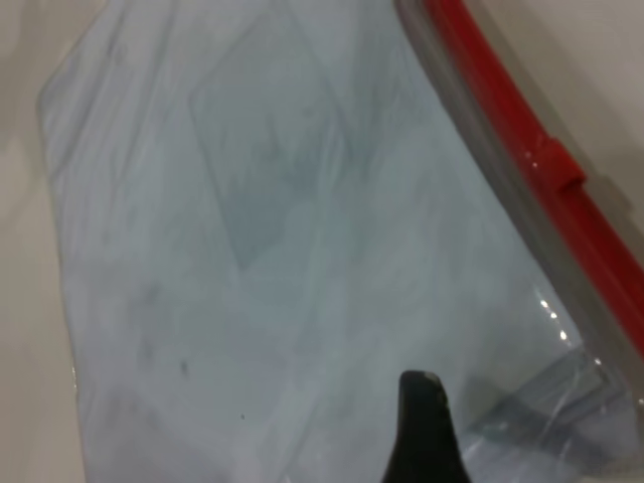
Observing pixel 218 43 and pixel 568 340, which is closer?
pixel 568 340

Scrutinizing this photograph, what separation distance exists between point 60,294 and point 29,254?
0.157 ft

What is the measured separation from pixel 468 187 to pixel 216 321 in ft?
0.362

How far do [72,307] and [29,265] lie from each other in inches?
2.33

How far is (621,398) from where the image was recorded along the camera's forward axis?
139 mm

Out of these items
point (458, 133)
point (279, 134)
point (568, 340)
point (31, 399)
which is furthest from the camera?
point (31, 399)

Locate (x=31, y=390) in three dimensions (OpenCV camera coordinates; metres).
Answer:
(-0.146, 0.074, 0.317)

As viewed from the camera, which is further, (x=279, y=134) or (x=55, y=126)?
(x=55, y=126)

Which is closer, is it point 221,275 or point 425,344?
point 425,344

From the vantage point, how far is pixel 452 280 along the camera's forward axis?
17.2 cm

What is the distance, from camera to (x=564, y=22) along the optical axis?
6.38 inches

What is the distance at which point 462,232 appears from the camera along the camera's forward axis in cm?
17.2

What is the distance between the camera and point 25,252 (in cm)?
34.9

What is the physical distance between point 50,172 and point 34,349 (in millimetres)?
97

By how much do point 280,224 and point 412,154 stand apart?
2.24 inches

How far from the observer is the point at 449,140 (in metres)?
0.180

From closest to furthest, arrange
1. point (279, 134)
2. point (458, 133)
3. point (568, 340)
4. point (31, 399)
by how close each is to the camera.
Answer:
point (568, 340) → point (458, 133) → point (279, 134) → point (31, 399)

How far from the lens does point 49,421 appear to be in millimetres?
299

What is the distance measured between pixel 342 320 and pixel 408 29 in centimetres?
9.5

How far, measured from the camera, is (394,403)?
0.582 feet

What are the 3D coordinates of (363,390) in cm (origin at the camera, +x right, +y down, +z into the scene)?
(1.4, 4.4, 18.5)

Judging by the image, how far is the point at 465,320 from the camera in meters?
0.167

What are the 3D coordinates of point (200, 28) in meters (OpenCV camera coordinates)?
(-0.051, -0.096, 0.271)
